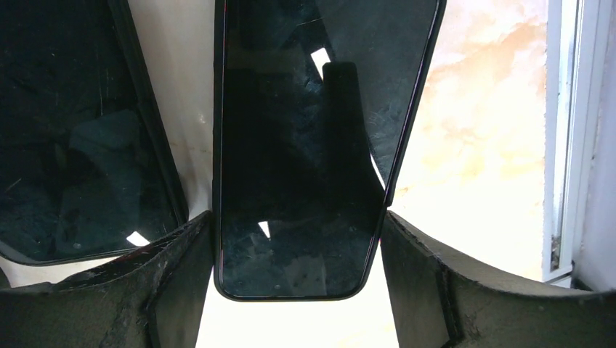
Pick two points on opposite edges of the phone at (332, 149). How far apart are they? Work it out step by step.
Physical size ≈ 7.3 cm
Opposite edges: (214, 148), (404, 150)
Apparent size = sqrt((404 - 214)^2 + (150 - 148)^2) = 190 px
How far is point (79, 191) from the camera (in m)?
0.12
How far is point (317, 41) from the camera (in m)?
0.10
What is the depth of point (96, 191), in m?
0.12
